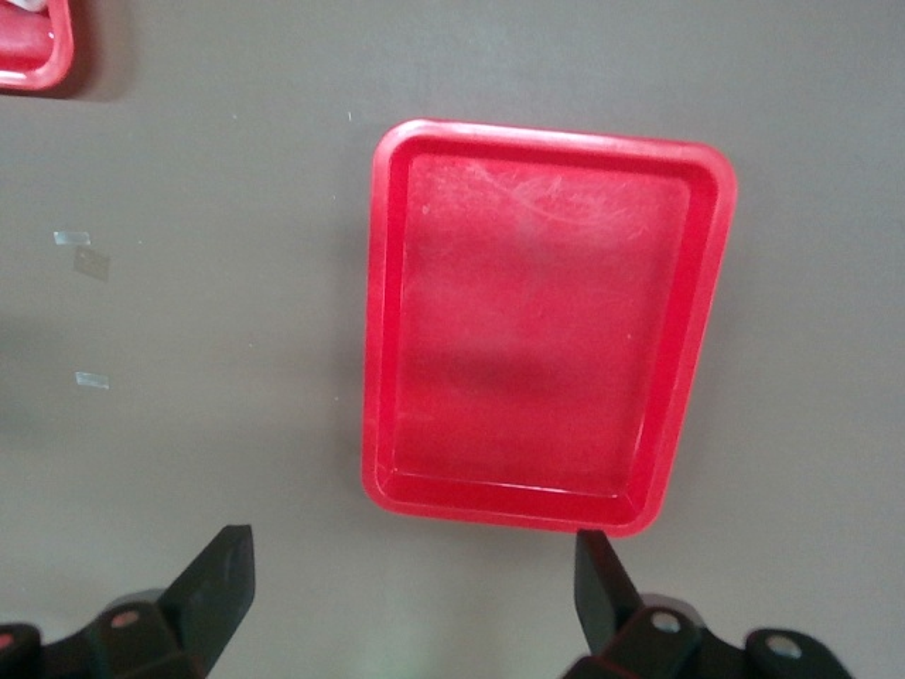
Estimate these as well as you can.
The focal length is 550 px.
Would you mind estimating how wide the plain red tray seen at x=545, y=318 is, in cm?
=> Best guess: 26.4 cm.
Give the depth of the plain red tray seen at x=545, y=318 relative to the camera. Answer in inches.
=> 18.0 in or so.
